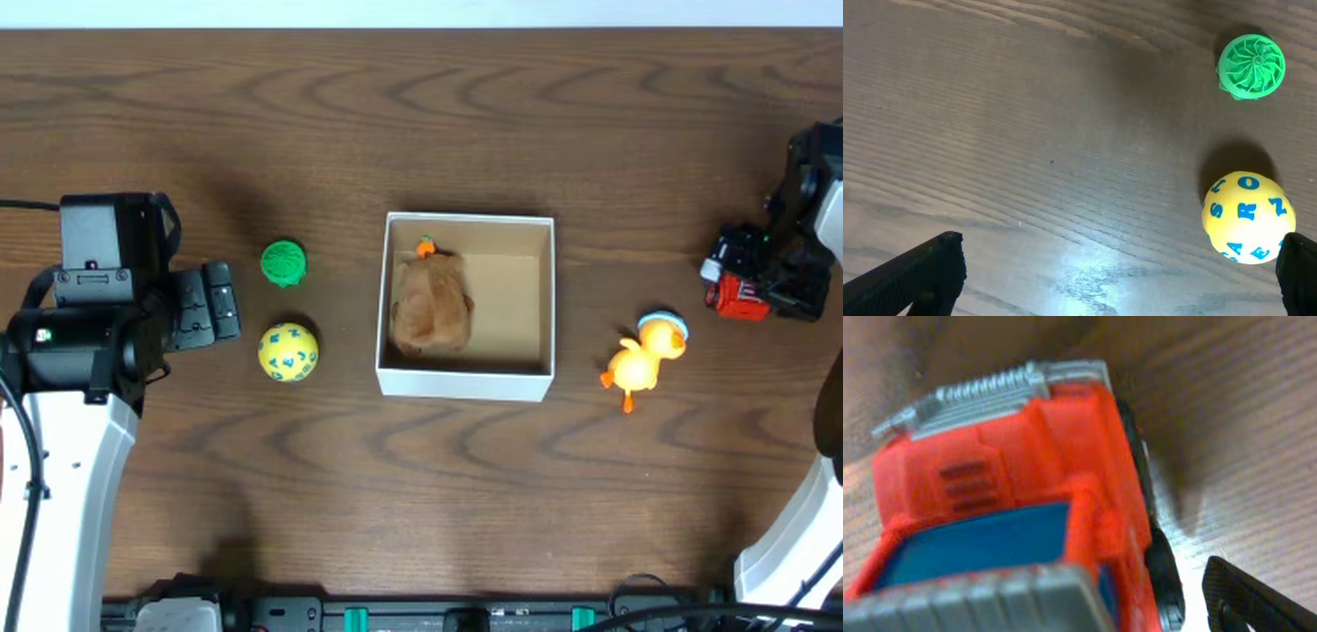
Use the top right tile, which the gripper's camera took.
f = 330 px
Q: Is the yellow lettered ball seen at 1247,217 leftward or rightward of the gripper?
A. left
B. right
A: B
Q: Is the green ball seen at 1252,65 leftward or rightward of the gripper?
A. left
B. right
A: B
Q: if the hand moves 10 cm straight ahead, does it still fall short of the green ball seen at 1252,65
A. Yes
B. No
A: A
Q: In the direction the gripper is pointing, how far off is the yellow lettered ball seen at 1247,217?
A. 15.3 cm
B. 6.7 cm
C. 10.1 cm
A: C
